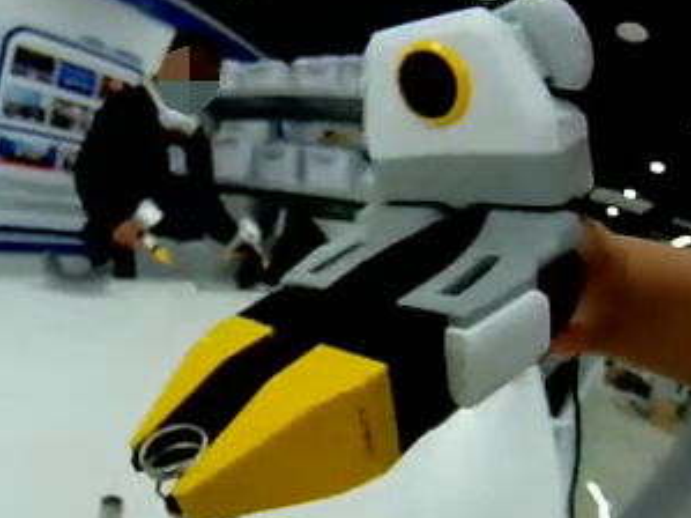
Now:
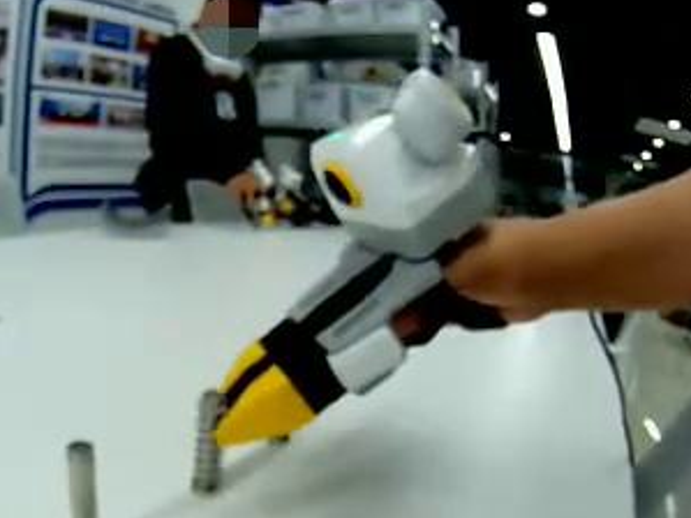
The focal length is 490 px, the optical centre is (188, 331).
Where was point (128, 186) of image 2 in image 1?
[75, 234]
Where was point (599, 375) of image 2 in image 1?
[542, 457]
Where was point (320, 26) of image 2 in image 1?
[283, 86]
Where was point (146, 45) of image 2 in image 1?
[109, 92]
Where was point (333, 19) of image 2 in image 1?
[298, 80]
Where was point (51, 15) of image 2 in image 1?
[20, 52]
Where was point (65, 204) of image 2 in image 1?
[12, 247]
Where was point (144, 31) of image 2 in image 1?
[109, 77]
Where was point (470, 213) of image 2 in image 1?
moved
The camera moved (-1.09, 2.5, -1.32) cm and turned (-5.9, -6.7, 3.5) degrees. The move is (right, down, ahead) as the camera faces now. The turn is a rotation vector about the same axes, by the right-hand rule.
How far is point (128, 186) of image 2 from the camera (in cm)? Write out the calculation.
Same point in image 1: (75, 234)
Lens distortion: small
Corrected for the turn = (75, 234) rotated by (5.9, 6.7, -3.5) degrees = (125, 188)
Shift in x = 125 − 128 = -3 px, too small to triangulate
Depth by eye ≈ 274.0 cm
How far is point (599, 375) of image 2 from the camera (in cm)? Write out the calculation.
Same point in image 1: (542, 457)
Lens distortion: too large to triangulate
Depth by eye ≈ 44.5 cm
